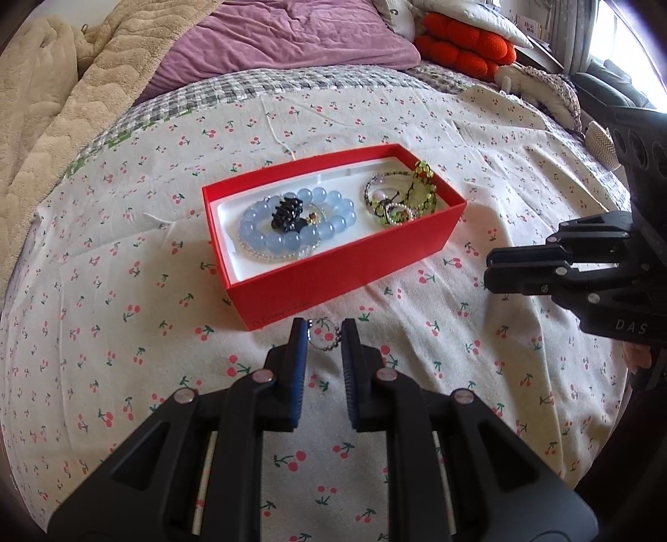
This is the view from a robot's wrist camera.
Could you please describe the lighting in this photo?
The scene is lit by soft daylight, with a bright window at the upper right.
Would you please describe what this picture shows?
A black gripper in the foreground has a small ring-shaped piece of jewellery between its tips, in front of an open red box of beaded jewellery on a bed with a cherry-print cover, while another black gripper reaches in from the right.
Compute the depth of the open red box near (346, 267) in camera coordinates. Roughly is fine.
16 centimeters
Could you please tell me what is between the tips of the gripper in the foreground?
A small, thin ring-shaped piece of jewellery
